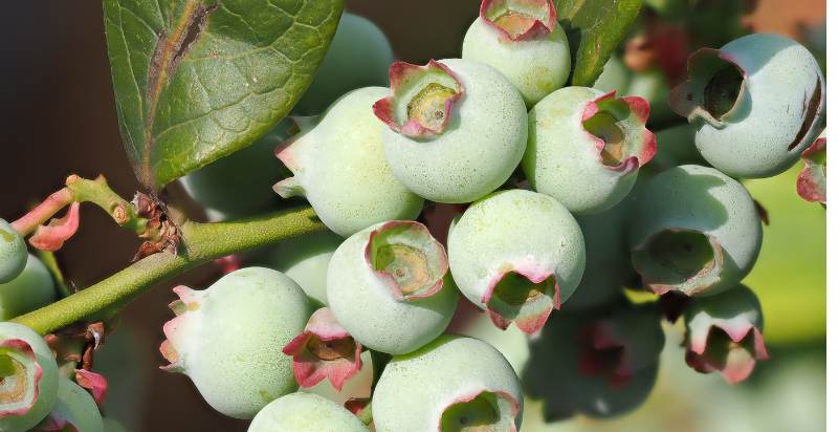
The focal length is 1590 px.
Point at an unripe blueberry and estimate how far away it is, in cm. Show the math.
Location: (752, 104)
Edge pixels: (693, 125), (822, 78)
Span in pixels = sqrt((822 - 693)^2 + (125 - 78)^2) = 137 px
Physical span: about 1.1 cm
Depth = focal length * physical span / span in pixels = 1590 * 1.1 / 137 = 12.8 cm
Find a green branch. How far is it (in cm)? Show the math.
Location: (170, 266)
Edge pixels: (15, 321), (310, 208)
Span in pixels = sqrt((310 - 15)^2 + (321 - 208)^2) = 316 px
Physical span: about 2.6 cm
Depth = focal length * physical span / span in pixels = 1590 * 2.6 / 316 = 13.1 cm
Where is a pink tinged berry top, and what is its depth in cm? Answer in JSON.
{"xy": [420, 99], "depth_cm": 12.1}
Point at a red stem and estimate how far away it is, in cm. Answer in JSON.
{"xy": [43, 212], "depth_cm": 13.2}
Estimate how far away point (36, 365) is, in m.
0.121
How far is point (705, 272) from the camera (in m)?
0.133
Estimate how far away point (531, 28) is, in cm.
12.4
